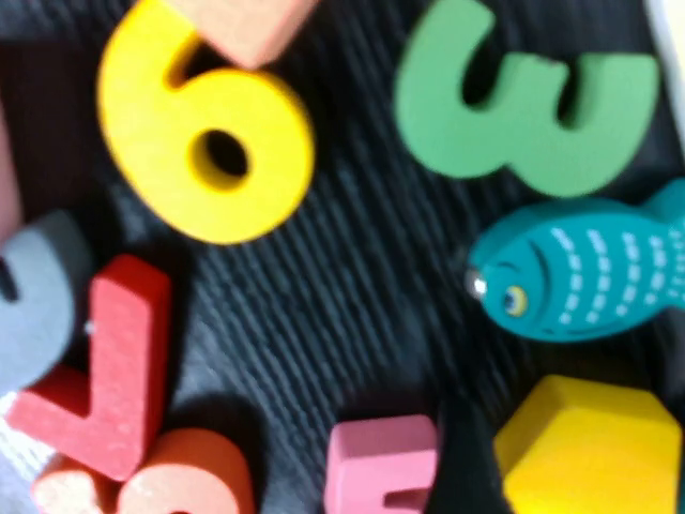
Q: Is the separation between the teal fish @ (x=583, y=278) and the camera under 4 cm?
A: nope
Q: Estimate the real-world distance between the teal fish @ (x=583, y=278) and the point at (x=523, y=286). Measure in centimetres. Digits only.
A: 0.9
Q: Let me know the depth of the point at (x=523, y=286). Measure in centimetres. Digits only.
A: 10.0
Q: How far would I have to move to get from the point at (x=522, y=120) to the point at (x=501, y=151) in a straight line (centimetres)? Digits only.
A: 0.5
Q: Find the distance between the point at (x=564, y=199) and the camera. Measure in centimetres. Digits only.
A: 10.3
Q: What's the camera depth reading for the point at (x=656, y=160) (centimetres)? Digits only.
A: 10.3
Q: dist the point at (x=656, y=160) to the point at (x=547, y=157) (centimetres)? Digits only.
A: 2.3
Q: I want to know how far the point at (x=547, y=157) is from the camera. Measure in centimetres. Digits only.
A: 9.3
